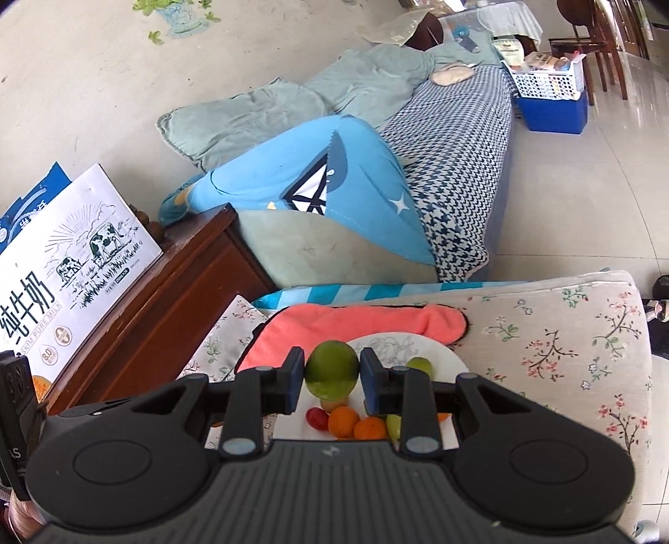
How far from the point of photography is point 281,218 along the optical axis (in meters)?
0.461

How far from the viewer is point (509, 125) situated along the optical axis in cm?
102.4

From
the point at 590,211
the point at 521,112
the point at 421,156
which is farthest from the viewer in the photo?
the point at 521,112

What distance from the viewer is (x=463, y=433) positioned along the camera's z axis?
0.236 ft

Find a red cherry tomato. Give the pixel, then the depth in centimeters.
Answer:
(317, 419), 28.5 centimeters

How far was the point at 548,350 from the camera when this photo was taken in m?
0.237

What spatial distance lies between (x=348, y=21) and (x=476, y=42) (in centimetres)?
74.6

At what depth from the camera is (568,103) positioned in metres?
0.961

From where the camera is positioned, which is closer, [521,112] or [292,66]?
[292,66]

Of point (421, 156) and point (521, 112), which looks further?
point (521, 112)

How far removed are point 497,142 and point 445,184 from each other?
55.2 centimetres

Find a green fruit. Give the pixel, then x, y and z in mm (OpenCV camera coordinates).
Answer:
(333, 370), at (1, 40, 135)

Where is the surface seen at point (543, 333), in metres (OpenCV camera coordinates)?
(0.212, 0.051, 0.252)

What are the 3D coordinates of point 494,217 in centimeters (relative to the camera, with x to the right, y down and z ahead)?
(43.2, -16.7, 72.2)

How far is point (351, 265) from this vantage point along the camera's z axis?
0.459m

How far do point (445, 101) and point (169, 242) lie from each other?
1.015 m

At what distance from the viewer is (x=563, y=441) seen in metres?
0.047

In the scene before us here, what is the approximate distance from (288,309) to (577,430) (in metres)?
0.413

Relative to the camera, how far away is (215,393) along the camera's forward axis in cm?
8.7
